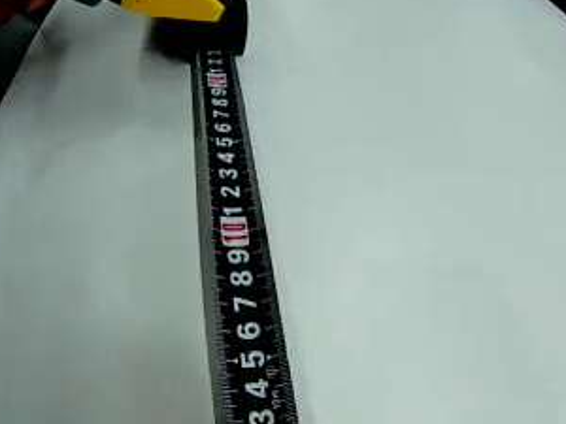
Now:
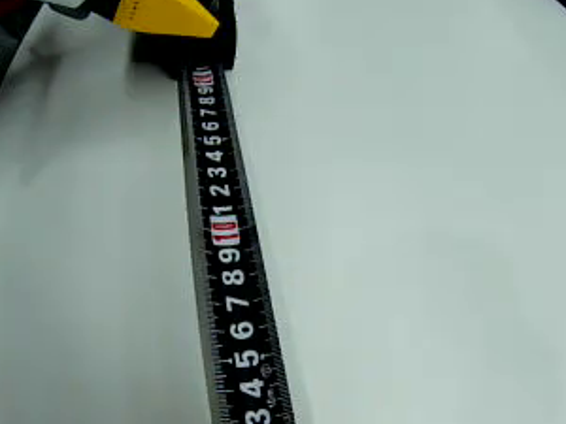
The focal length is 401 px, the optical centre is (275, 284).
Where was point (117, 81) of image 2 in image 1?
[132, 68]
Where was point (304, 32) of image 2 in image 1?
[314, 31]
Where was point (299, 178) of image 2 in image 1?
[305, 166]
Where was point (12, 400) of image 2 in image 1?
[13, 370]
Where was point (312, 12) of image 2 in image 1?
[322, 12]
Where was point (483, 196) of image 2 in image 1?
[483, 192]
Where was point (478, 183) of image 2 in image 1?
[477, 179]
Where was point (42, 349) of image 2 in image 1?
[46, 320]
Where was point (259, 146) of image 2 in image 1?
[267, 134]
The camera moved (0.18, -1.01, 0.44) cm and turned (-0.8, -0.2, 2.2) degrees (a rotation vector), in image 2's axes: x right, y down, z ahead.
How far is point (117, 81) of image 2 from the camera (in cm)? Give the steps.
Match in image 1: (132, 68)
Lens distortion: too large to triangulate
Estimated depth ≈ 20.1 cm
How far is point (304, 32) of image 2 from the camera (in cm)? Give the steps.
Match in image 1: (314, 31)
Lens distortion: too large to triangulate
Estimated depth ≈ 21.4 cm
